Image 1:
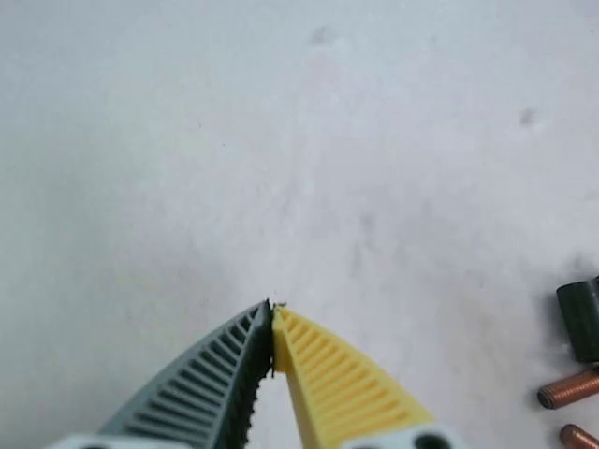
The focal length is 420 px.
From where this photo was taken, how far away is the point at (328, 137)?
256 mm
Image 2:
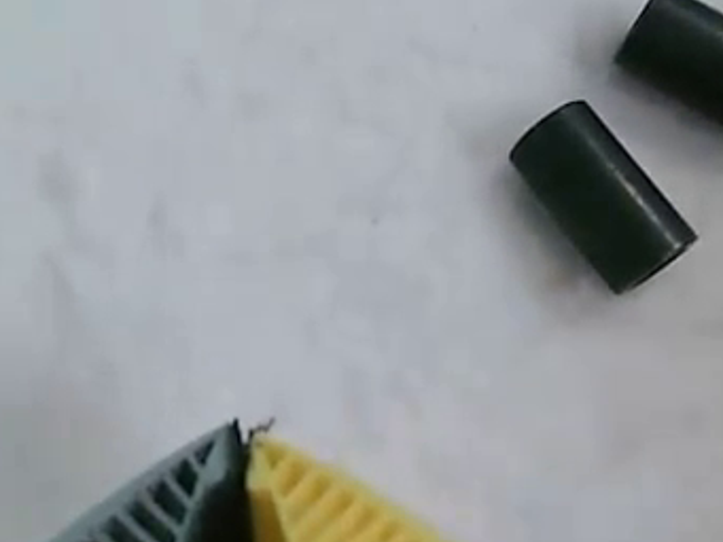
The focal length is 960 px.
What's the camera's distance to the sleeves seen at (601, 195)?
184 mm
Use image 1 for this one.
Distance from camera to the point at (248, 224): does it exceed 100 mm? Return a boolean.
true
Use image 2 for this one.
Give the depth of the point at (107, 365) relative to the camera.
181 mm
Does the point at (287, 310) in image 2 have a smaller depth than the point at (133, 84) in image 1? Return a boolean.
true
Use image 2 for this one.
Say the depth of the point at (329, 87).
197 mm
